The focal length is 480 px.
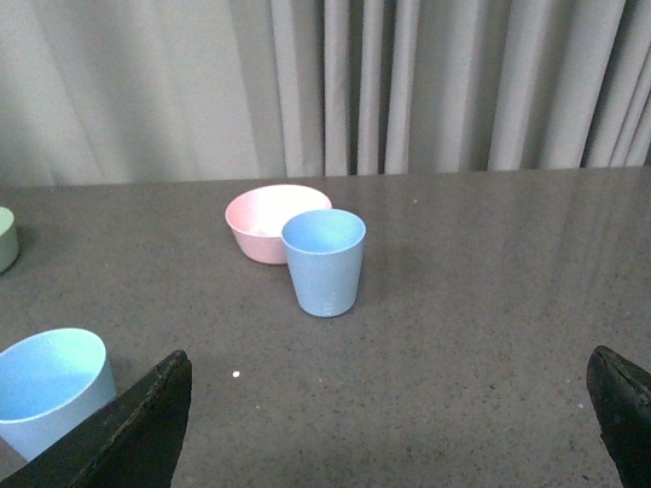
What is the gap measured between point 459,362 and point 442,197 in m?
0.305

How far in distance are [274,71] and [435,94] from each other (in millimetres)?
221

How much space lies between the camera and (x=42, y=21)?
60.5 centimetres

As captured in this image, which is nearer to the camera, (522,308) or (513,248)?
(522,308)

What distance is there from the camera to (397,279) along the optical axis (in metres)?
0.497

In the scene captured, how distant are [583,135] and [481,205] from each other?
20.3 centimetres

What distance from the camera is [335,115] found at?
0.657 metres

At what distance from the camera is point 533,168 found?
2.394 ft

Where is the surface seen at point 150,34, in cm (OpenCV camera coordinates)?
(-21.9, -26.3, 61.7)

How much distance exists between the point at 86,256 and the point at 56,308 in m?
0.093

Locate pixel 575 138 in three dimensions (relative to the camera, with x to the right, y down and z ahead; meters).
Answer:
(0.359, -0.152, 0.674)

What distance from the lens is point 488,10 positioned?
601 millimetres

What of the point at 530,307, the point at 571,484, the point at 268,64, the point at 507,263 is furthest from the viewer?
the point at 268,64

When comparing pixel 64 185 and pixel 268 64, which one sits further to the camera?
pixel 64 185

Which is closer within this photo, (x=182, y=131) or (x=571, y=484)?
(x=571, y=484)

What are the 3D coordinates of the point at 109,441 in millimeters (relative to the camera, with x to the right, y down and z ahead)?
(-32, 30, 72)

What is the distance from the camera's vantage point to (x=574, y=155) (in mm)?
691

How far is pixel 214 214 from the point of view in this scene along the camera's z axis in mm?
631

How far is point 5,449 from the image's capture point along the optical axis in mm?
350

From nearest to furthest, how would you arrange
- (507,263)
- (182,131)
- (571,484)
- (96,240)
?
(571,484)
(507,263)
(96,240)
(182,131)

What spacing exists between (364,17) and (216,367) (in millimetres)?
442

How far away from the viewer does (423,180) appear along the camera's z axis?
69.7 cm

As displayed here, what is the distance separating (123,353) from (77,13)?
1.438ft
